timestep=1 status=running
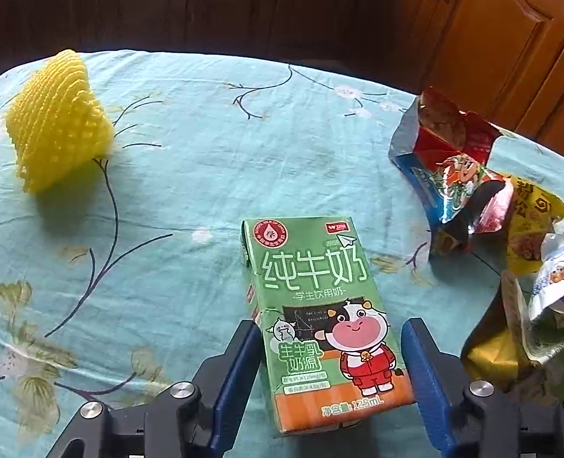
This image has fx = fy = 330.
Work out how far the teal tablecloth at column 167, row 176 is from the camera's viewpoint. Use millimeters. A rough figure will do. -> 221
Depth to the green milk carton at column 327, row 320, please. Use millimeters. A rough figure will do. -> 124
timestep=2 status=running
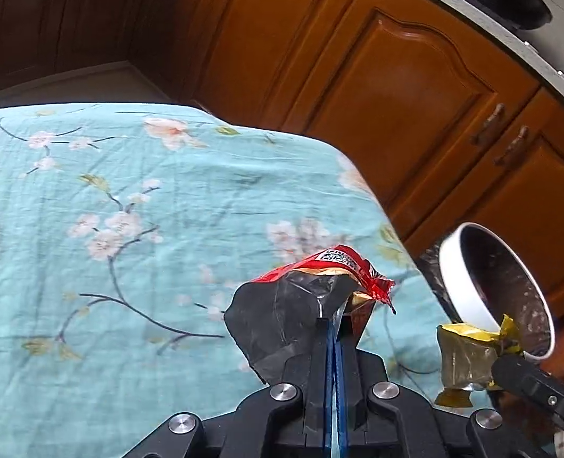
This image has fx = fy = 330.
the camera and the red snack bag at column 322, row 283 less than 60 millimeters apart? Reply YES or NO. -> NO
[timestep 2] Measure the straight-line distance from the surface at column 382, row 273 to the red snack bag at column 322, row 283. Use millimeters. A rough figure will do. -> 161
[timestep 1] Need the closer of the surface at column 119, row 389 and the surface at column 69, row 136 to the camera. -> surface at column 119, row 389
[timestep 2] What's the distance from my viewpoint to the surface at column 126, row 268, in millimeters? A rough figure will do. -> 188
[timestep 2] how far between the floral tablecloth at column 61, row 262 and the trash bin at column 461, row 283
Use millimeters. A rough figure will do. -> 322
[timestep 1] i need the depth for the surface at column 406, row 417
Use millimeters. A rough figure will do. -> 138
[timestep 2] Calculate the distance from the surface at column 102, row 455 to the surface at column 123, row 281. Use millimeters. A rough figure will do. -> 100
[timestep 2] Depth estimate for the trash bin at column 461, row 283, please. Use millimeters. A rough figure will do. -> 280
